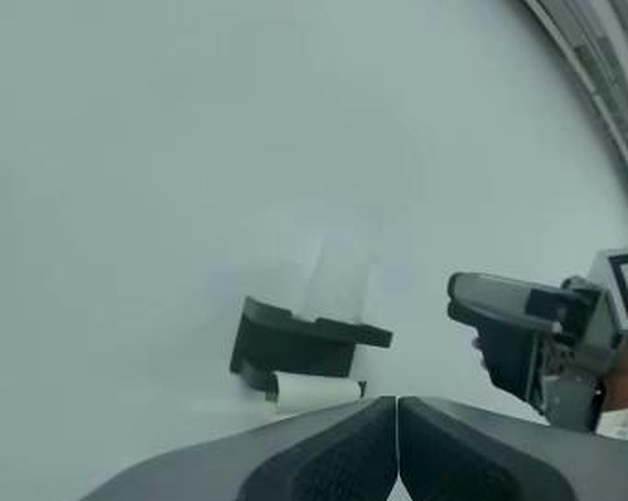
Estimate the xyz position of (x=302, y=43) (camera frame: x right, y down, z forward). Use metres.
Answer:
(-0.033, -0.335, 0.405)

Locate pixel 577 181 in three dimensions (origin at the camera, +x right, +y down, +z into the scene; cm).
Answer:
(110.9, -32.5, 84.1)

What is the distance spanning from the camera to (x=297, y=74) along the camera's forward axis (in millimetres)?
397

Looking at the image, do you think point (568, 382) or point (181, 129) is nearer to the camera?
point (568, 382)

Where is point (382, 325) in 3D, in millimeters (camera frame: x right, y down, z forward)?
(104, 118, 418)

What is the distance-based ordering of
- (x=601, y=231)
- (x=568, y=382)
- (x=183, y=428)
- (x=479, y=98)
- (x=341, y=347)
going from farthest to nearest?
(x=601, y=231)
(x=479, y=98)
(x=341, y=347)
(x=183, y=428)
(x=568, y=382)

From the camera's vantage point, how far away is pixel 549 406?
13.9cm

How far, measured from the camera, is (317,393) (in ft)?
0.892

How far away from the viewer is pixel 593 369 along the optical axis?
121 mm

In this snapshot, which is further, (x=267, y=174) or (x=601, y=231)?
(x=601, y=231)

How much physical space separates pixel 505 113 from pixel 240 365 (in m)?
0.886

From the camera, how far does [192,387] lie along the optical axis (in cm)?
31.3

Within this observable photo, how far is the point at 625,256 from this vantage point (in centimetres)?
12.5

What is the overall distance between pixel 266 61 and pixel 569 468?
49.6cm

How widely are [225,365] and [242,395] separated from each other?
0.044 meters

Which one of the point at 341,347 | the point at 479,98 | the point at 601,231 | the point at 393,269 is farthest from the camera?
the point at 601,231

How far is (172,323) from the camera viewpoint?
314mm

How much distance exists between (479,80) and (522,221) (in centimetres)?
41.2

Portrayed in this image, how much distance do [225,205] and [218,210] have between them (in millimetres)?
11

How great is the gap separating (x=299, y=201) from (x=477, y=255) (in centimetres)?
39.9

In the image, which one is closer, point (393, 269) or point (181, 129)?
point (181, 129)

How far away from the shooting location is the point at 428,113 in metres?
0.498

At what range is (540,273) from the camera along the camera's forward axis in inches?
25.02
